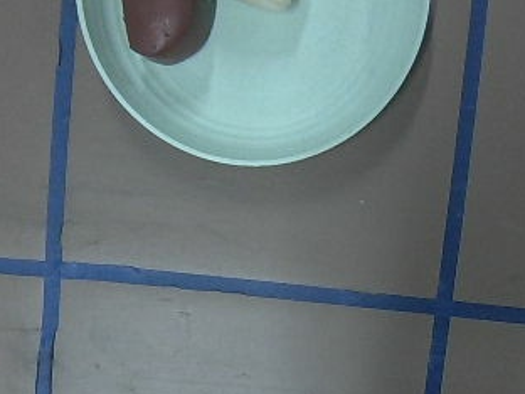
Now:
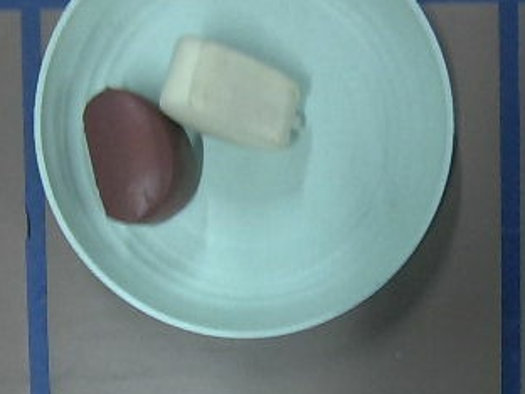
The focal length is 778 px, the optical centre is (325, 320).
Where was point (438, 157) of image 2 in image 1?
[413, 32]
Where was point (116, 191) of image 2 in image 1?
[140, 27]
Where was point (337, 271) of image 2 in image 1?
[318, 122]
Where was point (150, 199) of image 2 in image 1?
[168, 37]
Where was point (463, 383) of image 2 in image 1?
[412, 231]
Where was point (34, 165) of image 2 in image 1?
[71, 0]
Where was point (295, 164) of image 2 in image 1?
[293, 27]
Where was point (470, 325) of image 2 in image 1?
[424, 183]
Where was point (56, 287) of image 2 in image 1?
[79, 109]
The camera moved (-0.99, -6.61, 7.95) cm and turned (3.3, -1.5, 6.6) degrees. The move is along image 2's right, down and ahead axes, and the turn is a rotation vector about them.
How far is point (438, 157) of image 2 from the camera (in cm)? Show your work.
Same point in image 1: (413, 32)
Lens distortion: small
Without the rotation = (413, 32) rotated by (-3.3, 1.5, -6.6) degrees = (401, 72)
Shift in y = 72 - 157 = -85 px
Pixels from centre = 72 - 320 = -248 px
Depth = (focal length * move down - pixels from centre * move ahead) / shift = (778 * (-6.61) - (-248) * 7.95) / (-85) = (-5142.58 - (-1971.6)) / (-85) = -3170.98 / (-85) = 37.3 cm
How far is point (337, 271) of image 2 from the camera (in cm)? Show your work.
Same point in image 1: (318, 122)
Lens distortion: small
Without the rotation = (318, 122) rotated by (-3.3, 1.5, -6.6) degrees = (318, 170)
Shift in y = 170 - 271 = -101 px
Pixels from centre = 170 - 320 = -150 px
Depth = (focal length * move down - pixels from centre * move ahead) / shift = (778 * (-6.61) - (-150) * 7.95) / (-101) = (-5142.58 - (-1192.5)) / (-101) = -3950.08 / (-101) = 39.1 cm
